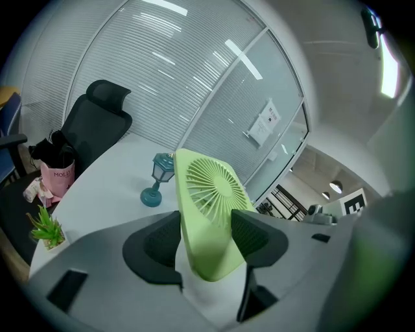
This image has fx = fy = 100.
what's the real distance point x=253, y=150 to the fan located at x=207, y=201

119.3 centimeters.

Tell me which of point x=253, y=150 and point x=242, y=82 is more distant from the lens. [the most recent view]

Point x=253, y=150.

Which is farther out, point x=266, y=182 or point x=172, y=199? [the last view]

Point x=266, y=182.

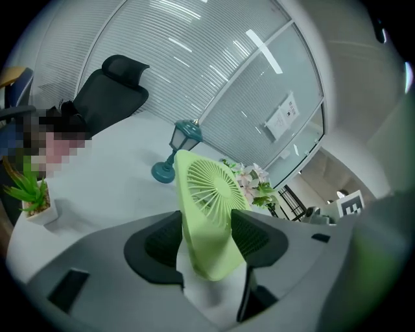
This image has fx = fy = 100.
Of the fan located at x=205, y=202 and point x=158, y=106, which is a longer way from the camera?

Point x=158, y=106.

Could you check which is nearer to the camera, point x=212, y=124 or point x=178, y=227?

Point x=178, y=227.

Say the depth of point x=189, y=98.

62.3 centimeters.

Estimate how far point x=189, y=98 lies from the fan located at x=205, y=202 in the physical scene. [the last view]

74.2 centimeters.

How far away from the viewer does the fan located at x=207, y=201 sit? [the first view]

10.1 centimeters.

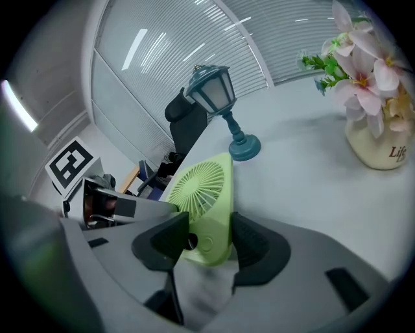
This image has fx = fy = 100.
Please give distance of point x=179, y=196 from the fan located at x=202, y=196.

4.1 centimeters.

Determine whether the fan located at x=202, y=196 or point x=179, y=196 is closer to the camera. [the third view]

The fan located at x=202, y=196.

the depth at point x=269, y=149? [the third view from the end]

121.9 centimeters.

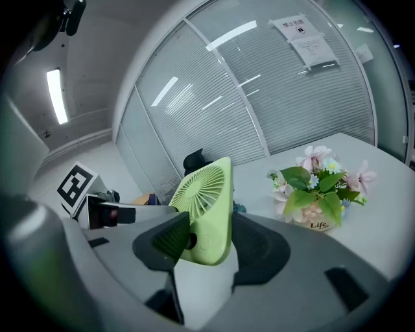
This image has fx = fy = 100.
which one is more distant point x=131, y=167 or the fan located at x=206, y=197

Point x=131, y=167.

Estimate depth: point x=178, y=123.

98.0 centimeters.

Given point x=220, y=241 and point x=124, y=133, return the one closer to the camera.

Point x=220, y=241.

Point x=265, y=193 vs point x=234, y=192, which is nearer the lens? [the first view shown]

Point x=234, y=192.

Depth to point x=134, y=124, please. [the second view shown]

37.8 centimeters.

